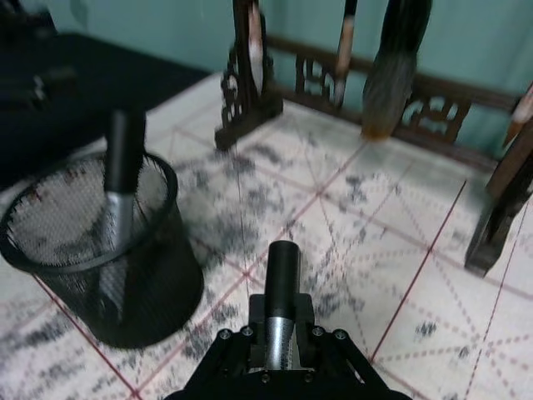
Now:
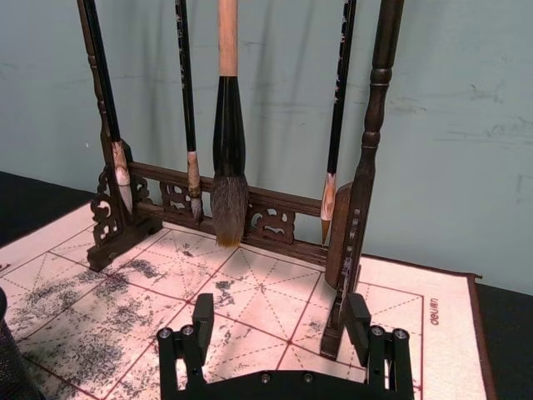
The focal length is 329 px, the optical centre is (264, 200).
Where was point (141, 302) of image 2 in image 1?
[270, 188]
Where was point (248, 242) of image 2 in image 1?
[397, 136]
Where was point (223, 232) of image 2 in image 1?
[374, 122]
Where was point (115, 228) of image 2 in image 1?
[240, 109]
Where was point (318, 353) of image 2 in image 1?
[463, 266]
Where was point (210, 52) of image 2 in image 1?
out of view
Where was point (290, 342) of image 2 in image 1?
[430, 250]
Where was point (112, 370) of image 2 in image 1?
[251, 248]
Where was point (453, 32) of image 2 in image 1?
out of view
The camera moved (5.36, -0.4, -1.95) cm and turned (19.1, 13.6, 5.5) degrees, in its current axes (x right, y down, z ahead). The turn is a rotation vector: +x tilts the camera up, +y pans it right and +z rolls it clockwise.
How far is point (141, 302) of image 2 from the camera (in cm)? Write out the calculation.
In image 1: (270, 188)
Lens distortion: small
Corrected for the turn = (270, 188) rotated by (-19.1, -13.6, -5.5) degrees = (193, 306)
Disparity in x = 193 - 141 = 52 px
Pixels from centre = 193 - 264 = -71 px
Depth = (focal length * move right - pixels from centre * move ahead) / disparity = (329 * 5.36 - (-71) * (-1.95)) / 52 = (1763.44 - 138.45) / 52 = 1624.99 / 52 = 31.2 cm
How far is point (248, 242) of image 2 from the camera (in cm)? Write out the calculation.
In image 1: (397, 136)
Lens distortion: small
Corrected for the turn = (397, 136) rotated by (-19.1, -13.6, -5.5) degrees = (310, 240)
Disparity in x = 310 - 248 = 62 px
Pixels from centre = 310 - 264 = 46 px
Depth = (focal length * move right - pixels from centre * move ahead) / disparity = (329 * 5.36 - 46 * (-1.95)) / 62 = (1763.44 - (-89.7)) / 62 = 1853.14 / 62 = 29.9 cm
